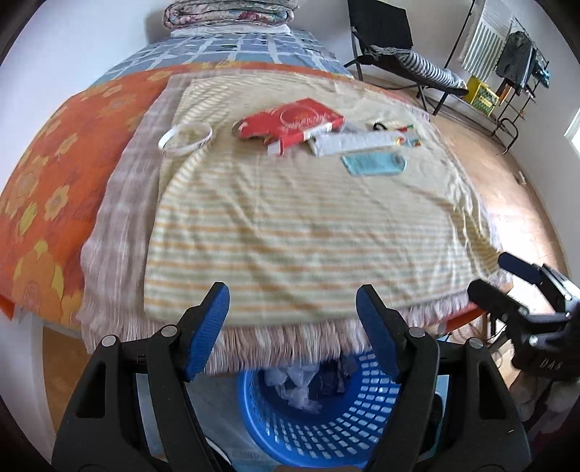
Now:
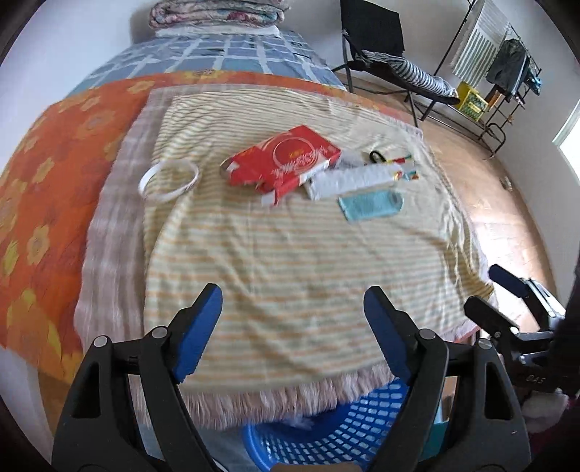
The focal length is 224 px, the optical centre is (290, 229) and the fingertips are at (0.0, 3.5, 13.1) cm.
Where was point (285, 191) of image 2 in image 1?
[290, 143]
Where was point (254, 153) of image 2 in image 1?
[263, 116]
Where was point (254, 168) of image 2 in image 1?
[262, 125]
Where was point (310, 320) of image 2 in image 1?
[312, 255]
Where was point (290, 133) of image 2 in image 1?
[296, 103]
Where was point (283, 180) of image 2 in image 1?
[288, 133]
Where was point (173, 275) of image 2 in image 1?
[182, 209]
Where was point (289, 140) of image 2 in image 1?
[295, 108]
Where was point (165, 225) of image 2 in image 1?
[179, 169]
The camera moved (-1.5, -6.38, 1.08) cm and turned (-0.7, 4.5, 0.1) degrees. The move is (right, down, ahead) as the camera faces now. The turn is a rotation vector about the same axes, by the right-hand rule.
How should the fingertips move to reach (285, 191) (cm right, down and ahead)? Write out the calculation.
In image 1: (290, 143)
Lens distortion: too large to triangulate
Estimated depth ≈ 24.1 cm
Right of the camera = (x − centre x) × depth / focal length = (285 − 290) × 24.1 / 224 = -0.5 cm
Down from the camera = (y − centre y) × depth / focal length = (191 − 229) × 24.1 / 224 = -4.1 cm
From the fingertips = (right, down, depth) − fingertips = (-0.5, -4.1, 24.1) − (0.0, 3.5, 13.1) = (-0.5, -7.6, 11.0) cm
Between the fingers? no
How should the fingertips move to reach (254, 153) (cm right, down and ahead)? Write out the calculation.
In image 1: (263, 116)
Lens distortion: too large to triangulate
Estimated depth ≈ 25.5 cm
Right of the camera ≈ -4.3 cm
Down from the camera ≈ -9.1 cm
From the fingertips = (right, down, depth) − fingertips = (-4.3, -9.1, 25.5) − (0.0, 3.5, 13.1) = (-4.3, -12.6, 12.4) cm
Between the fingers? no
